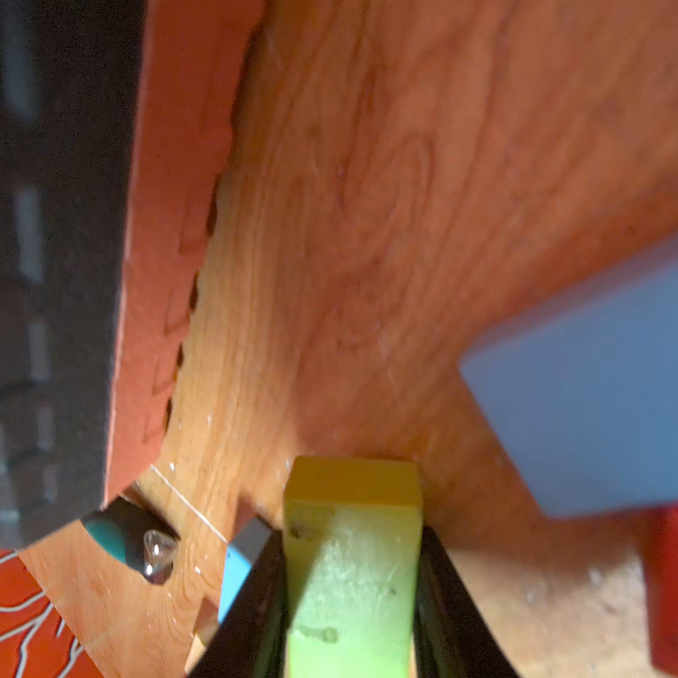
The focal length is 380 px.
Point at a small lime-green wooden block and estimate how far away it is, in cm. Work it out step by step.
Pixel: (352, 502)
Edge pixels: (287, 567), (417, 567)
Size in pixels = 417 - 287 = 130 px
Real size ≈ 2.8 cm
Distance from the camera = focal length · real size / size in pixels = 380 · 2.8 / 130 = 8.2 cm
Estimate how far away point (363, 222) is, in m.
0.08
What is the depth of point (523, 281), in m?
0.07
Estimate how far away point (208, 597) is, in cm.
20.1
